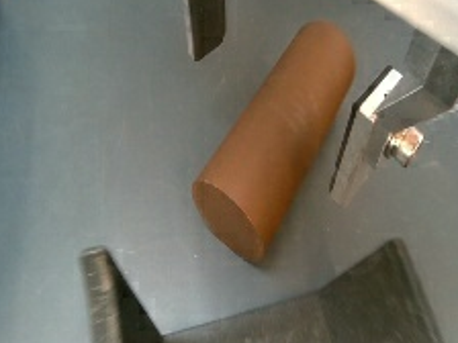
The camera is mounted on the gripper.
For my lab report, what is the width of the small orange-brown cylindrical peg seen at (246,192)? Somewhere near 3.8 cm.
